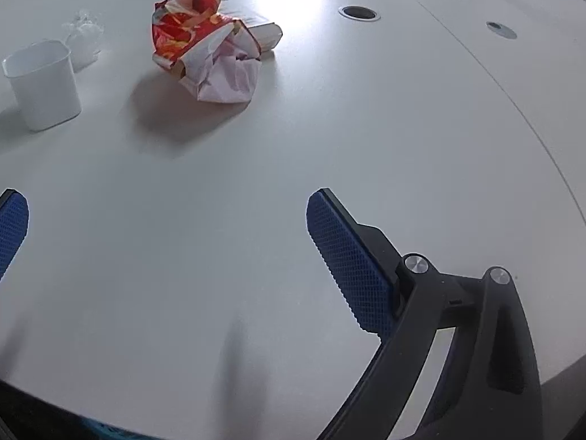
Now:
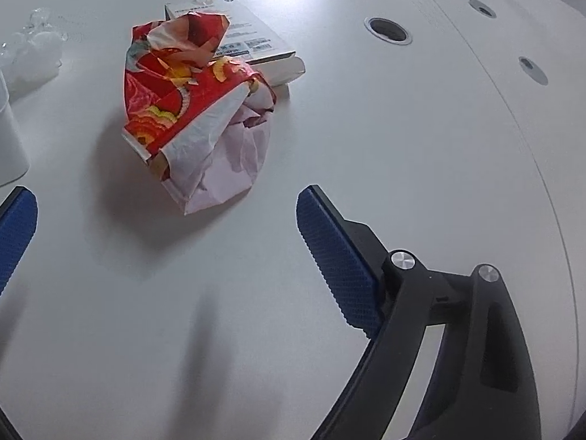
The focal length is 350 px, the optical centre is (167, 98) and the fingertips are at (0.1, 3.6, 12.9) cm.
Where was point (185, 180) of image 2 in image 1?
[196, 72]
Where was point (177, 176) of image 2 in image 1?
[190, 71]
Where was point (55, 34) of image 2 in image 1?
[96, 26]
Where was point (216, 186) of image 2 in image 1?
[219, 89]
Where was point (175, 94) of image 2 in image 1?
[186, 33]
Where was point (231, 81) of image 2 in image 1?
[221, 23]
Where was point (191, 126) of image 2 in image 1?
[197, 45]
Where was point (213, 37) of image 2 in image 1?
[209, 7]
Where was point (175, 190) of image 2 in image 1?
[190, 81]
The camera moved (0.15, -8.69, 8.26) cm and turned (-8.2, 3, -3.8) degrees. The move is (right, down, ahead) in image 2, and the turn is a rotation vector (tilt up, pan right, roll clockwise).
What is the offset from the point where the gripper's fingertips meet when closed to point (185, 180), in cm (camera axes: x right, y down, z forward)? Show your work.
Same point in image 1: (196, 72)
Lens distortion: small
Without the rotation = (196, 72) rotated by (8.2, -3, 3.8) degrees = (181, 22)
Parallax in y = 22 - 180 = -158 px
Pixels from centre = 22 - 98 = -76 px
Depth = (focal length * move down - pixels from centre * move ahead) / parallax = (350 * (-8.69) - (-76) * 8.26) / (-158) = (-3041.5 - (-627.76)) / (-158) = -2413.74 / (-158) = 15.3 cm
Right of the camera = (x - centre x) * depth / focal length = (185 - 167) * 15.3 / 350 = 0.8 cm
Down from the camera = (y - centre y) * depth / focal length = (180 - 98) * 15.3 / 350 = 3.6 cm
From the fingertips = (right, down, depth) - fingertips = (0.8, 3.6, 15.3) - (0.1, 3.6, 12.9) = (0.7, 0.0, 2.4) cm
Between the fingers? no
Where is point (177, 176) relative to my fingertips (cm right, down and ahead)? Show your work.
Same point in image 1: (190, 71)
Lens distortion: small
Without the rotation = (190, 71) rotated by (8.2, -3, 3.8) degrees = (175, 21)
Parallax in y = 21 - 176 = -155 px
Pixels from centre = 21 - 98 = -77 px
Depth = (focal length * move down - pixels from centre * move ahead) / parallax = (350 * (-8.69) - (-77) * 8.26) / (-155) = (-3041.5 - (-636.02)) / (-155) = -2405.48 / (-155) = 15.5 cm
Right of the camera = (x - centre x) * depth / focal length = (177 - 167) * 15.5 / 350 = 0.4 cm
Down from the camera = (y - centre y) * depth / focal length = (176 - 98) * 15.5 / 350 = 3.5 cm
From the fingertips = (right, down, depth) - fingertips = (0.4, 3.5, 15.5) - (0.1, 3.6, 12.9) = (0.3, -0.1, 2.6) cm
Between the fingers? no
